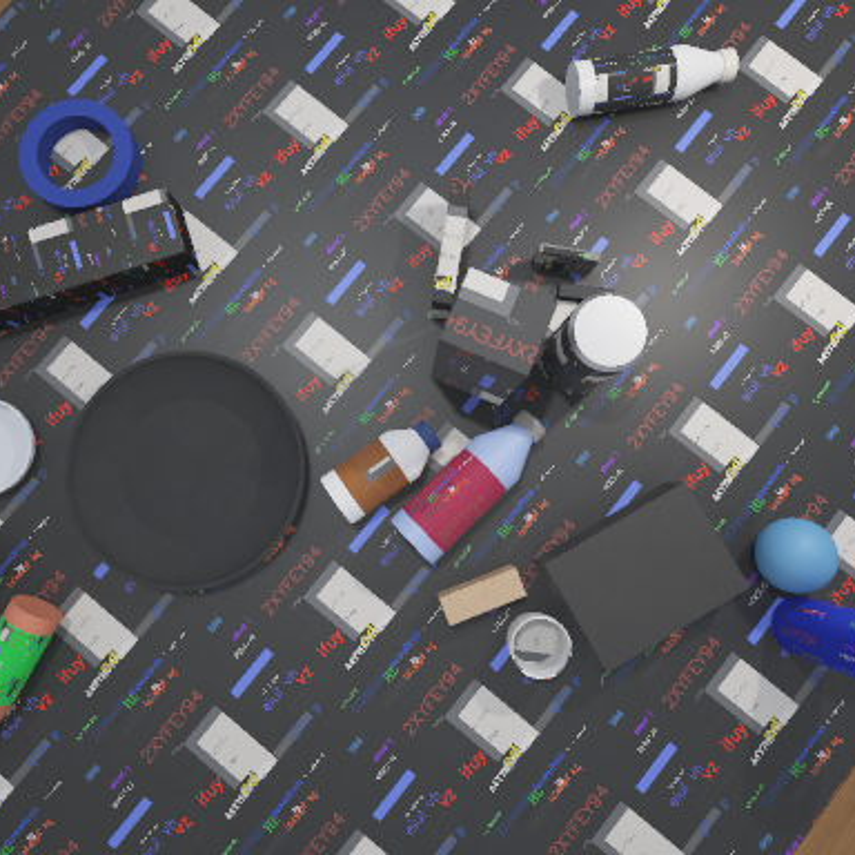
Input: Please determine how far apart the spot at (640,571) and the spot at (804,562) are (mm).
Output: 137 mm
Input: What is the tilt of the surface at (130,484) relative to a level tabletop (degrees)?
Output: 2 degrees
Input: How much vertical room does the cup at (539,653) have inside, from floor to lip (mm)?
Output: 41 mm
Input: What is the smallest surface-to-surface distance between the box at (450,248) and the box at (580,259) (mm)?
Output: 72 mm
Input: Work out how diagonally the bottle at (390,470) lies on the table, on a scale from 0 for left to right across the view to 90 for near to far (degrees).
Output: 36 degrees
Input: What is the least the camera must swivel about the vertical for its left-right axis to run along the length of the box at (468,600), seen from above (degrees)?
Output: 22 degrees
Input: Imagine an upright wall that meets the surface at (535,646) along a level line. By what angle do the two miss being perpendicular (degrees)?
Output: 1 degree
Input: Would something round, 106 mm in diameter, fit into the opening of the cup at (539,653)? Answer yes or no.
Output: no
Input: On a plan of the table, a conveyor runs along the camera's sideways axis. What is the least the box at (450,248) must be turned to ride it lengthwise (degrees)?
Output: 81 degrees
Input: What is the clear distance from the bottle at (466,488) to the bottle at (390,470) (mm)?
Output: 10 mm
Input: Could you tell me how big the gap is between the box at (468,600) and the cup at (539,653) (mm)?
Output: 18 mm
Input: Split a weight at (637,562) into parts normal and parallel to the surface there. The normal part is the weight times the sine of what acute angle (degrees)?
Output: 90 degrees
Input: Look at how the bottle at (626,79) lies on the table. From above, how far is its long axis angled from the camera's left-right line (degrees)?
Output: 10 degrees
